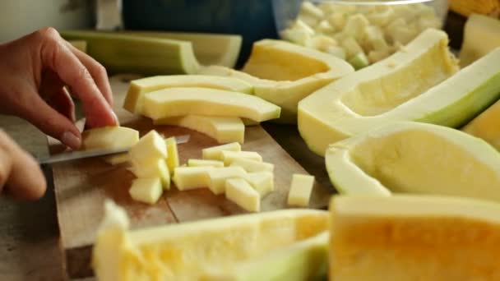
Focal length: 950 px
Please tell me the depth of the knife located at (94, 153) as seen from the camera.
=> 86.7 cm
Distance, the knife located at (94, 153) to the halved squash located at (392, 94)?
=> 32.8 cm
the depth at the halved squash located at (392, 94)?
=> 100.5 cm
